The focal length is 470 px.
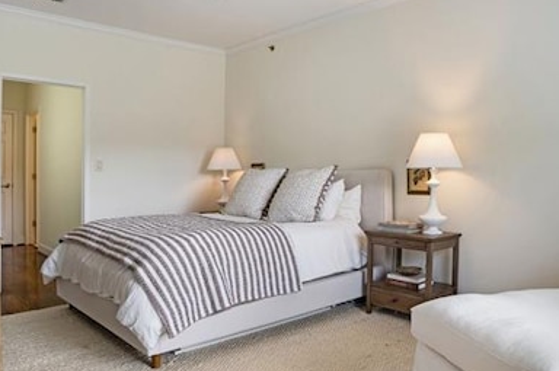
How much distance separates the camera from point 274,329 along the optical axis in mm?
3257

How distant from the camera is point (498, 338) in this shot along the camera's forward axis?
163cm

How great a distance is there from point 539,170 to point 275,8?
258 cm

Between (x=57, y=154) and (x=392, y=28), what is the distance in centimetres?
434

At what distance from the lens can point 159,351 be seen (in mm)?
2625

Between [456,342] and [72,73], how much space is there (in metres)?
4.31

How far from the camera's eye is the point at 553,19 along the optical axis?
9.43ft

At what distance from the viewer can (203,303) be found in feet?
8.97

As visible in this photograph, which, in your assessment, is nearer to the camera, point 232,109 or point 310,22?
point 310,22

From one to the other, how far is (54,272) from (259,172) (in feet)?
6.00

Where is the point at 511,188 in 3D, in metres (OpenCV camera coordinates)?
(1.58, 0.02, 3.11)

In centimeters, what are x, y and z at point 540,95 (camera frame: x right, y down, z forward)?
(170, -59, 294)

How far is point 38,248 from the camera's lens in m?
6.50

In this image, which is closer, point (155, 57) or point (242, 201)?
point (242, 201)

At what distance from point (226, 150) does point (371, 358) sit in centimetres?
322

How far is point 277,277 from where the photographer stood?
307 cm

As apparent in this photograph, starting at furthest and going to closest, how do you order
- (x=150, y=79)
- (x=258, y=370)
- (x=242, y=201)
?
1. (x=150, y=79)
2. (x=242, y=201)
3. (x=258, y=370)

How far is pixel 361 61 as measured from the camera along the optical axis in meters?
4.12

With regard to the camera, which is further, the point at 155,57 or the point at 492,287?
the point at 155,57

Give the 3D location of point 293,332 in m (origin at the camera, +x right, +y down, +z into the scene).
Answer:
(0.10, 0.99, 3.21)

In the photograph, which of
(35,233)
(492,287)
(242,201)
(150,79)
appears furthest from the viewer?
(35,233)

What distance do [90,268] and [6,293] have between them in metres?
1.80

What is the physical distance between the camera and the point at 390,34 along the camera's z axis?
3.87 metres
